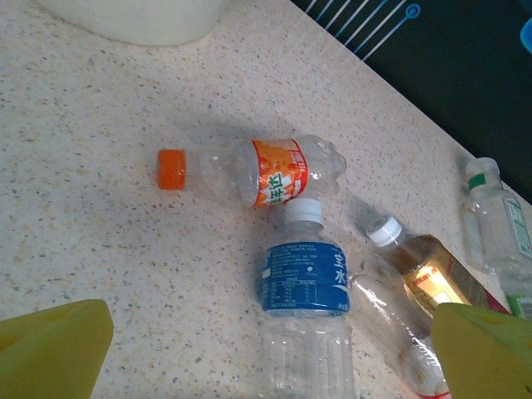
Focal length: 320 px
Question: If this photo were cropped to just its left half, would most of the bin near (141, 21) survive the crop?
Answer: yes

Question: Measured horizontally, which side edge of the photo is a longer distance from the bin near (141, 21): left or right?
Answer: right

